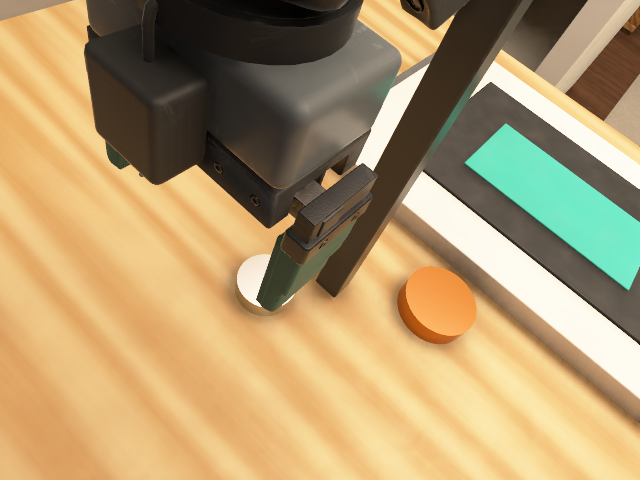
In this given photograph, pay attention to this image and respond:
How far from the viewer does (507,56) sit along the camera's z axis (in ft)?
2.71

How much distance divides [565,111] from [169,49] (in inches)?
30.85

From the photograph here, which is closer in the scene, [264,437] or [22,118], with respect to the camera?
[264,437]

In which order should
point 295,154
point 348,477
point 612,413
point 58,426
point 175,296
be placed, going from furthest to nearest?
point 612,413 → point 175,296 → point 348,477 → point 58,426 → point 295,154

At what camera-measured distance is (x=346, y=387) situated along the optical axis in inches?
17.00

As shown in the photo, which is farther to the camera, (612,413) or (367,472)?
(612,413)

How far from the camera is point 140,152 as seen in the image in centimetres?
14.9

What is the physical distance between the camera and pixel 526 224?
561 millimetres

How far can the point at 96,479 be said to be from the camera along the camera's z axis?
346 millimetres

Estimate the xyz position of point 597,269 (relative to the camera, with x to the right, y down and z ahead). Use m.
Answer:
(0.313, 0.033, 0.551)

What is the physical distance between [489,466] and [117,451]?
0.31 m

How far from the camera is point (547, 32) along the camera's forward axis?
167.0 centimetres

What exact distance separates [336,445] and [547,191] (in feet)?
1.31

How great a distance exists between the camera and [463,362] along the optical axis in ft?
1.56

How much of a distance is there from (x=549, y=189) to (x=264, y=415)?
43.6 centimetres

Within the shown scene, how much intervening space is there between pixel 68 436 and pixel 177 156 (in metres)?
0.30

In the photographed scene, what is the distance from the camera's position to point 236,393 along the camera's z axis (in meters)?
0.40

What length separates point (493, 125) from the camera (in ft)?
2.13

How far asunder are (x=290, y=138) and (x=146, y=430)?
12.55 inches

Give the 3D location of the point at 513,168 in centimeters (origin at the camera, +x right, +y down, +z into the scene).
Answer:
(24.0, -8.9, 60.5)

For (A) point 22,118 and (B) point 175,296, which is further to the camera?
(A) point 22,118

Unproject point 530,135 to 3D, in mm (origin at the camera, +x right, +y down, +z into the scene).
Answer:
(285, -141, 660)

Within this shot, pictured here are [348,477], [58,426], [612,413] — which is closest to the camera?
[58,426]
